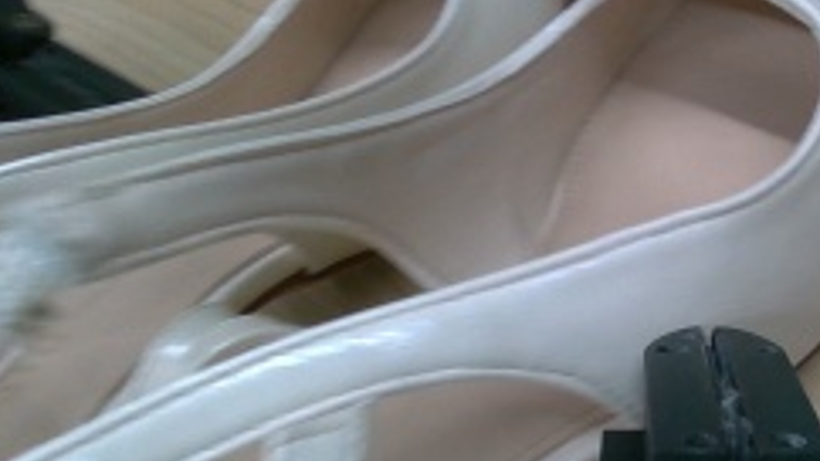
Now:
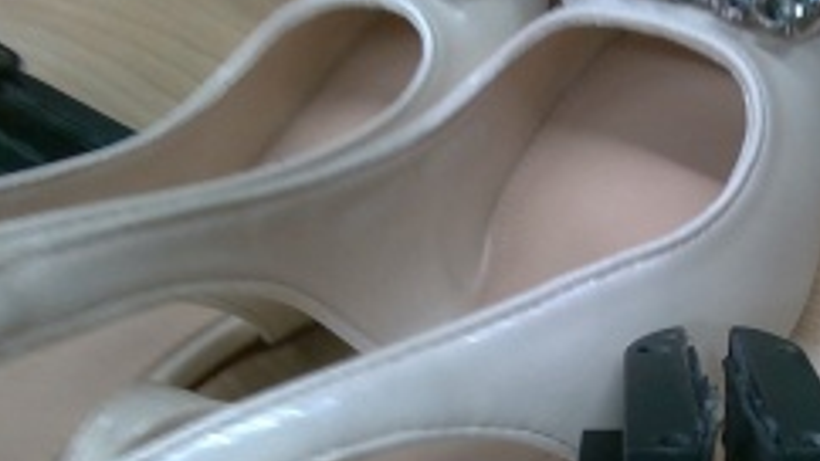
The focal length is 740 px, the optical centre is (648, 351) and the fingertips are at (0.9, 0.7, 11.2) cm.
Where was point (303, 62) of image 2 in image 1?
[339, 9]
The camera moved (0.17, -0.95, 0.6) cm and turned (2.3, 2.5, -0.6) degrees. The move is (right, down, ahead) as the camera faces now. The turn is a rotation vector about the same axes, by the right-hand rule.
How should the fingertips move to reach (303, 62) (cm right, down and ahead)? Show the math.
In image 1: (339, 9)
Lens distortion: small
Corrected for the turn = (339, 9) rotated by (-2.3, -2.5, 0.6) degrees = (310, 35)
Disparity in y = 35 - 62 = -27 px
Pixels from centre = 35 - 351 = -316 px
Depth = (focal length × move down - pixels from centre × move ahead) / disparity = (740 × (-0.95) - (-316) × 0.6) / (-27) = (-703 - (-189.6)) / (-27) = -513.4 / (-27) = 19.0 cm
Right of the camera ≈ -9.0 cm
Down from the camera ≈ -7.5 cm
From the fingertips = (right, down, depth) - fingertips = (-9.0, -7.5, 19.0) - (0.9, 0.7, 11.2) = (-9.9, -8.2, 7.8) cm
Would closing now pinch that exact spot? no
